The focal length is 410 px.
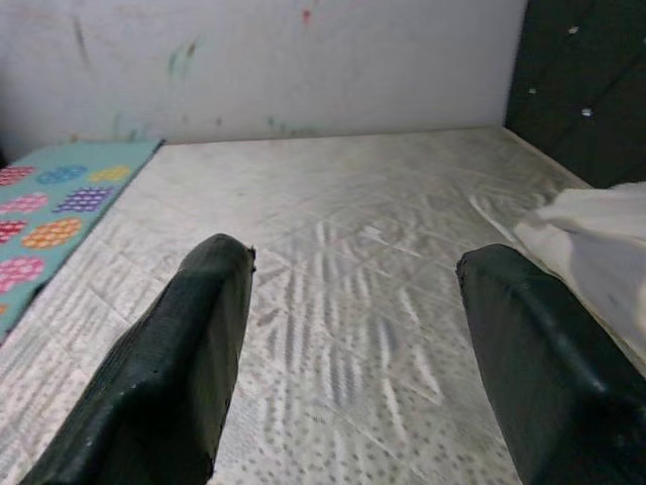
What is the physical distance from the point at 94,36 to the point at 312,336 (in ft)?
4.058

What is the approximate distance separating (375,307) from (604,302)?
1.121 ft

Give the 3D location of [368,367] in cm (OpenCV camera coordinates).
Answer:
(6.9, 18.5, 59.6)

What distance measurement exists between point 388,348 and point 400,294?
0.129 meters

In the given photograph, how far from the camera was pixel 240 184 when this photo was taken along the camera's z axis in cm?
114.0

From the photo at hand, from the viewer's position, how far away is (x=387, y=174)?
115.8cm

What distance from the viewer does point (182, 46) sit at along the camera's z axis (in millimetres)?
1322

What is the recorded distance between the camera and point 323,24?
1.299 m

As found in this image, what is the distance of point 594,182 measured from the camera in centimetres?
102.4

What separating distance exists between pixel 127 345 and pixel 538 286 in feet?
0.235

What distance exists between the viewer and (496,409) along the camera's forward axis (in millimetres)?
88

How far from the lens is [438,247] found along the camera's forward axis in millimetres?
849

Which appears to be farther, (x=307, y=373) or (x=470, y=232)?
(x=470, y=232)

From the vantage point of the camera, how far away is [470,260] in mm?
100

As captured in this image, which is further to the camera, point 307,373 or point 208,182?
point 208,182

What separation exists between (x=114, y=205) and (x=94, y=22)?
643mm

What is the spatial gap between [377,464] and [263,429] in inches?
5.70

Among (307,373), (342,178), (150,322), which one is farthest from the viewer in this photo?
(342,178)

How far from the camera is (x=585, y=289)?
655 millimetres

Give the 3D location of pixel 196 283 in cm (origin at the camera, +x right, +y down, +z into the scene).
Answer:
(-2.2, 0.8, 7.4)

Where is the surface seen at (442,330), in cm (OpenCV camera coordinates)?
(19.1, 14.5, 65.1)

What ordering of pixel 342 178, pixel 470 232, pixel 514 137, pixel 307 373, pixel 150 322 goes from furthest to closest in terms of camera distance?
1. pixel 514 137
2. pixel 342 178
3. pixel 470 232
4. pixel 307 373
5. pixel 150 322

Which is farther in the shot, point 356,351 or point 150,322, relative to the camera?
point 356,351
